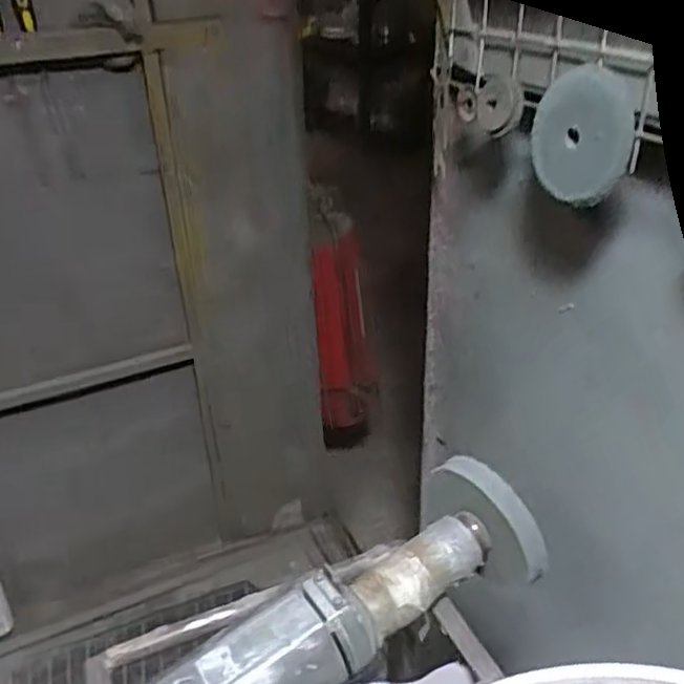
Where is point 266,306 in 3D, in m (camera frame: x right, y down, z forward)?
(-0.155, -0.073, 1.455)

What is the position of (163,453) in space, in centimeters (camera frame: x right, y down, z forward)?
(-38.7, 24.2, 152.7)

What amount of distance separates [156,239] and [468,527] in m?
0.933

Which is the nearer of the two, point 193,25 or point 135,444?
point 193,25

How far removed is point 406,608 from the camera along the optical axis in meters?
0.645

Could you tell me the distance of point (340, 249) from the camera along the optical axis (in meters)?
1.571

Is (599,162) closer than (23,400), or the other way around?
(599,162)

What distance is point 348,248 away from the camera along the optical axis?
1.564 metres

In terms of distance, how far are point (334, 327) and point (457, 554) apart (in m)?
0.937

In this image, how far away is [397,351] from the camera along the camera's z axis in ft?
5.307

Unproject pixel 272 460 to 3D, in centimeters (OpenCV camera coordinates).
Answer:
(-16.1, 27.2, 162.7)

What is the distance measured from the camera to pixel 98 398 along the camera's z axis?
137.9 cm

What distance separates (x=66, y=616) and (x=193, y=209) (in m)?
0.852

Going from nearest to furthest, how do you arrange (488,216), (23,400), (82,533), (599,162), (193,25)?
(599,162), (488,216), (193,25), (23,400), (82,533)

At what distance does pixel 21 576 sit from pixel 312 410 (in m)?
0.750

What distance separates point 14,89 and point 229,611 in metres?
0.875

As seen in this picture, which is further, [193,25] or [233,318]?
[233,318]

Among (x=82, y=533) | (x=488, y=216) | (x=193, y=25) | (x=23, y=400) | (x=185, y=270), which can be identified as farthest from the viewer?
(x=82, y=533)

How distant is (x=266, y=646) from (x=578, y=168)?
47.4 cm

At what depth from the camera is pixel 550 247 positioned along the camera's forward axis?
769 millimetres

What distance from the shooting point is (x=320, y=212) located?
150.5 centimetres

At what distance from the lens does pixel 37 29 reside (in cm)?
104.8

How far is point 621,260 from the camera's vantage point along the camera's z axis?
693 mm
